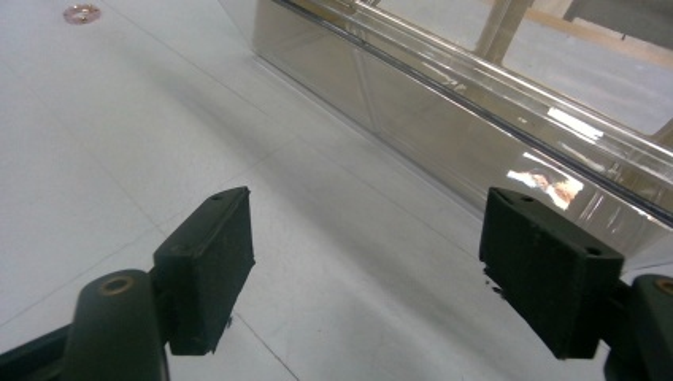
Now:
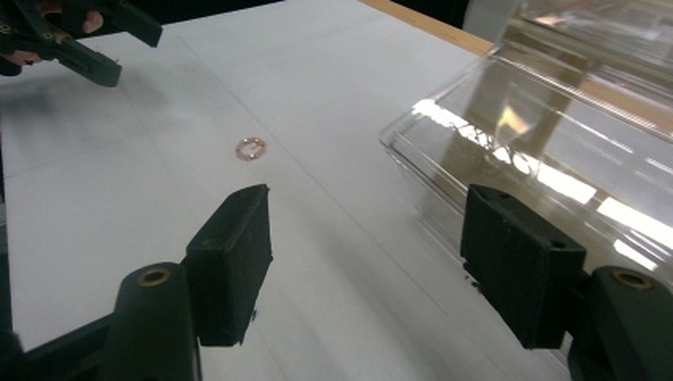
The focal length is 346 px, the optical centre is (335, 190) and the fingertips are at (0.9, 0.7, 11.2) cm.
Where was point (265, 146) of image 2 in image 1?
[98, 11]
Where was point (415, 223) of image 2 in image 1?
[250, 60]
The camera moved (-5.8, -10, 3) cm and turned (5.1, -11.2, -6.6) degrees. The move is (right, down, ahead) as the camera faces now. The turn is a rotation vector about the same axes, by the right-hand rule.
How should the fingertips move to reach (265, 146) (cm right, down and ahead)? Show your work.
Same point in image 1: (98, 11)
Lens distortion: small
Corrected for the turn = (98, 11) rotated by (-5.1, 11.2, 6.6) degrees = (210, 45)
Shift in y = 45 - 146 = -101 px
Pixels from centre = 45 - 190 = -145 px
Depth = (focal length × move down - pixels from centre × move ahead) / shift = (346 × (-10) - (-145) × 3) / (-101) = (-3460 - (-435)) / (-101) = -3025 / (-101) = 30.0 cm
Right of the camera = (x - centre x) × depth / focal length = (265 - 335) × 30.0 / 346 = -6.1 cm
Down from the camera = (y - centre y) × depth / focal length = (146 - 190) × 30.0 / 346 = -3.8 cm
Offset = (right, down, depth) - fingertips = (-6.1, -3.8, 30.0) - (0.9, 0.7, 11.2) = (-7.0, -4.5, 18.8) cm
Between the fingers? no
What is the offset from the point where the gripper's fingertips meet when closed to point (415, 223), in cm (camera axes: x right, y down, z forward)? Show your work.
Same point in image 1: (250, 60)
Lens distortion: small
Corrected for the turn = (250, 60) rotated by (-5.1, 11.2, 6.6) degrees = (333, 92)
Shift in y = 92 - 223 = -131 px
Pixels from centre = 92 - 190 = -98 px
Depth = (focal length × move down - pixels from centre × move ahead) / shift = (346 × (-10) - (-98) × 3) / (-131) = (-3460 - (-294)) / (-131) = -3166 / (-131) = 24.2 cm
Right of the camera = (x - centre x) × depth / focal length = (415 - 335) × 24.2 / 346 = 5.6 cm
Down from the camera = (y - centre y) × depth / focal length = (223 - 190) × 24.2 / 346 = 2.3 cm
Offset = (right, down, depth) - fingertips = (5.6, 2.3, 24.2) - (0.9, 0.7, 11.2) = (4.7, 1.6, 13.0) cm
Between the fingers? no
